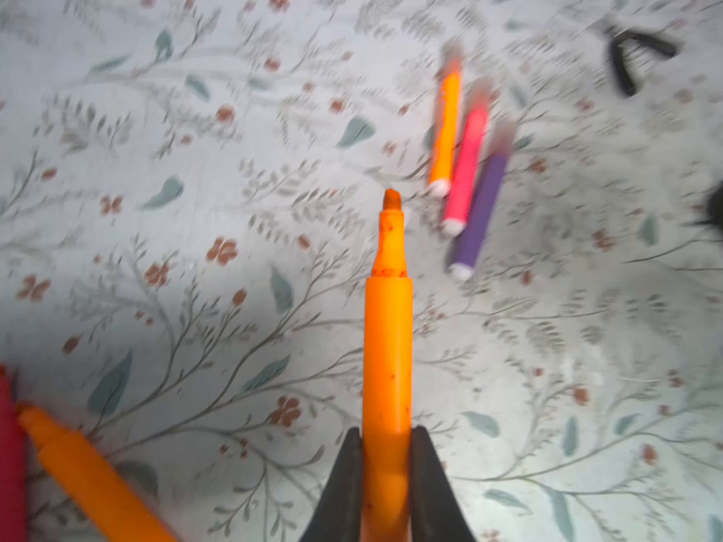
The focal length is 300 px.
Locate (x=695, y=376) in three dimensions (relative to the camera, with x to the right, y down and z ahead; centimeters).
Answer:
(24.7, 7.3, 20.4)

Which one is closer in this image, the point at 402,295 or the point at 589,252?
the point at 402,295

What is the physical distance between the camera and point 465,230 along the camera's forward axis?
0.202 m

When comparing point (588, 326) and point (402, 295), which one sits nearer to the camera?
point (402, 295)

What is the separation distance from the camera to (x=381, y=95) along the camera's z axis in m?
0.238

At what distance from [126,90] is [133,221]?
0.090m

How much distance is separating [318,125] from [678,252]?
0.306 meters

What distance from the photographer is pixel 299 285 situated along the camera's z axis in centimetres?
19.2

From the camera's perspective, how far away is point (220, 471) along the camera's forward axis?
16.2 centimetres

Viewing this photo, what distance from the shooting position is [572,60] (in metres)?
0.278

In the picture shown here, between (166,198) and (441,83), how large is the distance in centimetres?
22.0

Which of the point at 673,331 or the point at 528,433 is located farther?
the point at 673,331

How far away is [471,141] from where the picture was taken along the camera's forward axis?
0.722 ft

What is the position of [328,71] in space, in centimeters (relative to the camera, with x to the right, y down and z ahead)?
(-2.4, -14.5, 23.8)

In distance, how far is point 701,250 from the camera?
23.6cm

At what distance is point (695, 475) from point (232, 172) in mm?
360

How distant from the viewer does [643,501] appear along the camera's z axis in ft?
0.583
